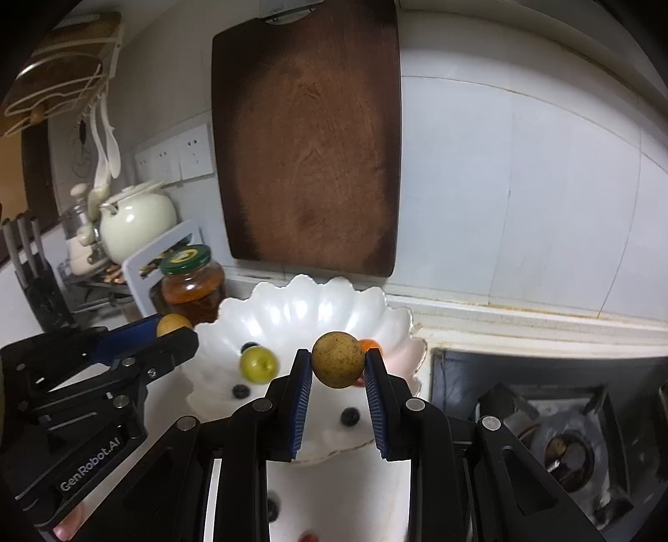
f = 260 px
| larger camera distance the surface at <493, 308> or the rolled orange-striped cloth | No rolled orange-striped cloth in view |
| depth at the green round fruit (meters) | 0.281 |
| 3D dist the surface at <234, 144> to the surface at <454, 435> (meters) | 0.388 |
